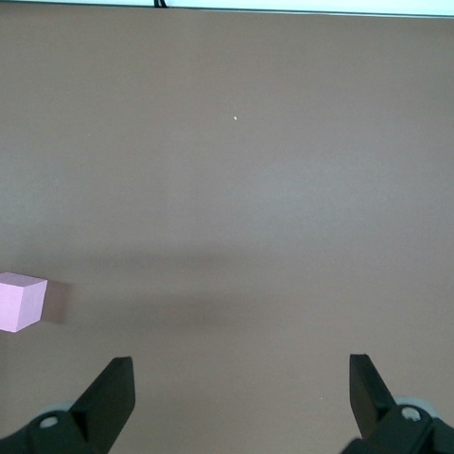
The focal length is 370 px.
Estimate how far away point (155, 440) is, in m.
0.56
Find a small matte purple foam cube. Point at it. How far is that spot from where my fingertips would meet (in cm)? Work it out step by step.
Where the fingertips would meet: at (241, 361), depth ≈ 16.4 cm
Small matte purple foam cube: at (8, 305), depth ≈ 48.7 cm
Forward = object depth − fingertip depth = 48.7 − 16.4 = 32.3 cm
Right of the fingertips ≈ -33.5 cm
Down from the fingertips ≈ 4.3 cm
Distance = √(forward² + right² + down²) = √(32.3² + (-33.5)² + 4.3²) = 46.7 cm
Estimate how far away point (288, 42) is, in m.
0.55
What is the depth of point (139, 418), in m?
0.56
